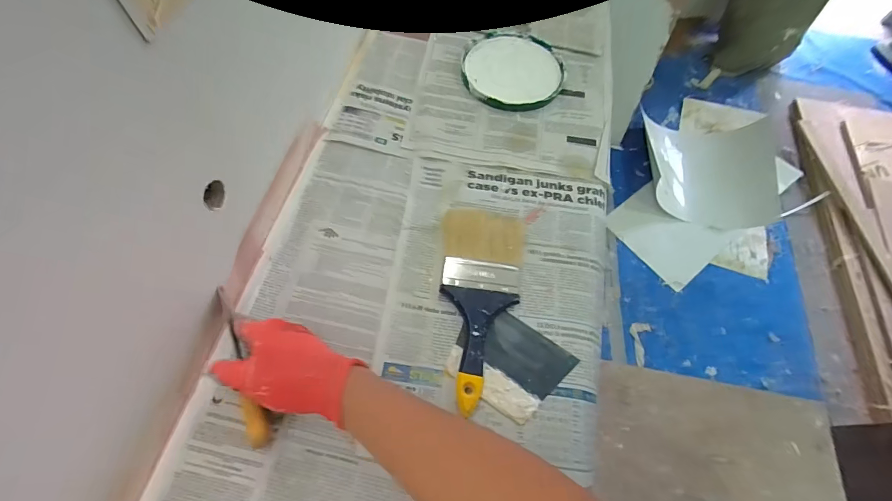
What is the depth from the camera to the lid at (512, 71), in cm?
66.6
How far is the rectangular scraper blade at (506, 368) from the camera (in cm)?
46.3
